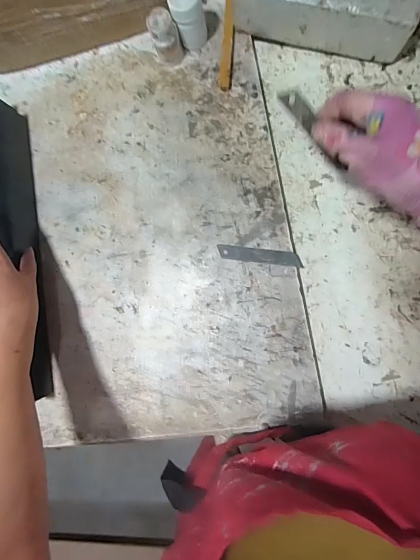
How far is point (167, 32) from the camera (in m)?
0.38
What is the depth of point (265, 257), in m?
0.39
